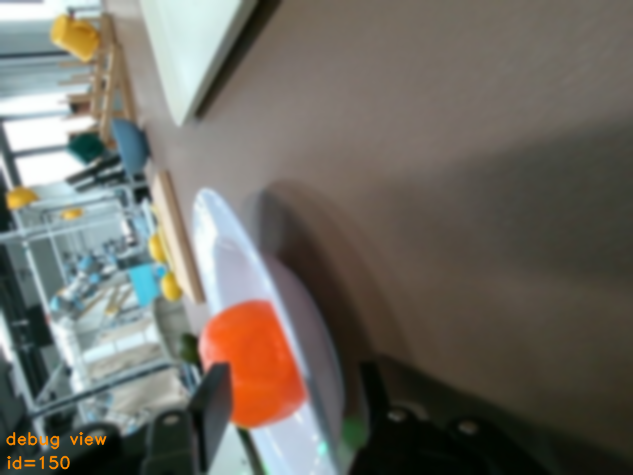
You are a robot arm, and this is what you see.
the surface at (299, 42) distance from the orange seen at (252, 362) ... 15.1 cm.
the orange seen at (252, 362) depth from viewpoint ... 19.7 cm.
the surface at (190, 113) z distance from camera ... 31.3 cm.
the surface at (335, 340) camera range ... 19.7 cm.
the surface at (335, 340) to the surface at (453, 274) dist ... 10.2 cm.
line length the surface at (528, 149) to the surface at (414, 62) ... 4.0 cm.
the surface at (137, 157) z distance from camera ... 86.2 cm.
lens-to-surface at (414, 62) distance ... 10.1 cm.
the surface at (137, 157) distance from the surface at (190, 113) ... 62.9 cm.
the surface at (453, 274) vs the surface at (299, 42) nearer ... The surface at (453, 274).
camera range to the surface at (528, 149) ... 8.0 cm.
